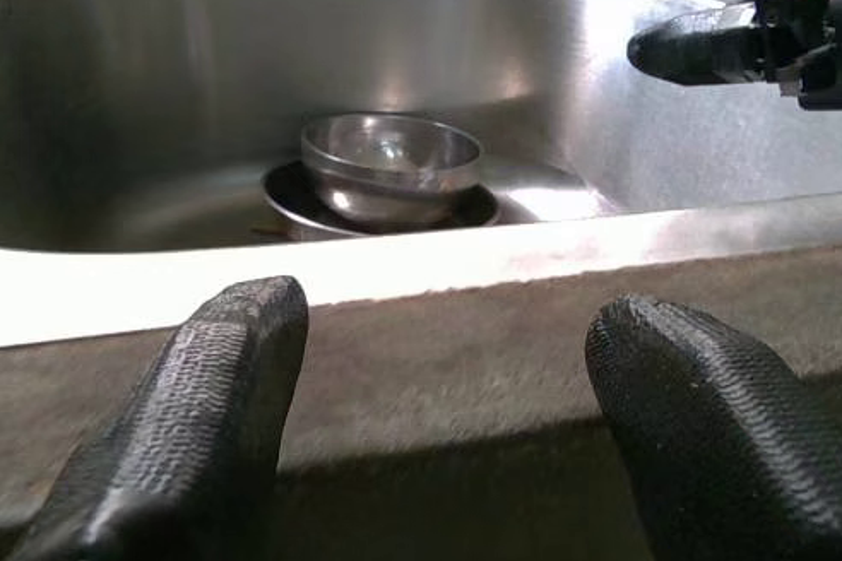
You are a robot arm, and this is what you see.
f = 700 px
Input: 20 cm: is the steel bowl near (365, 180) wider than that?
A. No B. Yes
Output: A. No
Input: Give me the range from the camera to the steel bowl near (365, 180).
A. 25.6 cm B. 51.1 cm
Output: B. 51.1 cm
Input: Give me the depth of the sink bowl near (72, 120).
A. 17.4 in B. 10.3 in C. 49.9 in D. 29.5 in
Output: A. 17.4 in
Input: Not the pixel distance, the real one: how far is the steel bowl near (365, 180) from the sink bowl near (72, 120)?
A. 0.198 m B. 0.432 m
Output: A. 0.198 m
